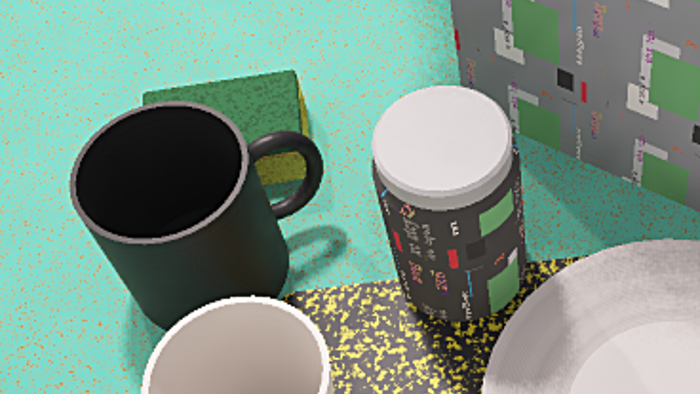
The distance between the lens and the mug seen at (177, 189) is 26.8 inches.
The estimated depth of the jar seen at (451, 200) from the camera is 21.0 inches.
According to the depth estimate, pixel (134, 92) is 30.3 inches from the camera.
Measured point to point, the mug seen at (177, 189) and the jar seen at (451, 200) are 8.2 inches apart.
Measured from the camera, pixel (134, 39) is 31.4 inches away.
